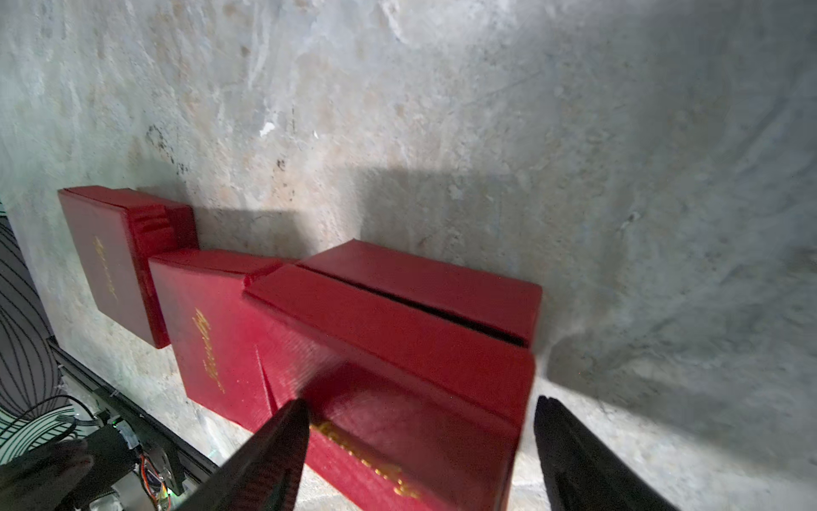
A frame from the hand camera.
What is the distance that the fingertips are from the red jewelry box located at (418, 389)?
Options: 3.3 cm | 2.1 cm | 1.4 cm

3.3 cm

